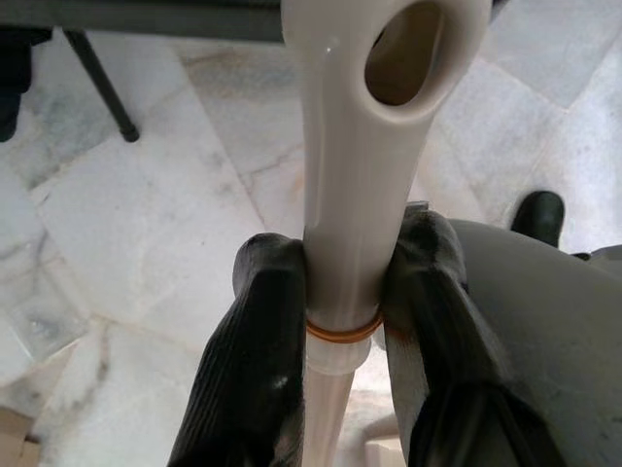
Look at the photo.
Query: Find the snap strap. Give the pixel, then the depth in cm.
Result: not in this picture
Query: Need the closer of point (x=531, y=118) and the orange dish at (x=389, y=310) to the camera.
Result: not in this picture
Query: So how far away from us is point (x=238, y=71) in this picture?
Result: 59.1 cm
Query: is there a cream handle here
Result: yes
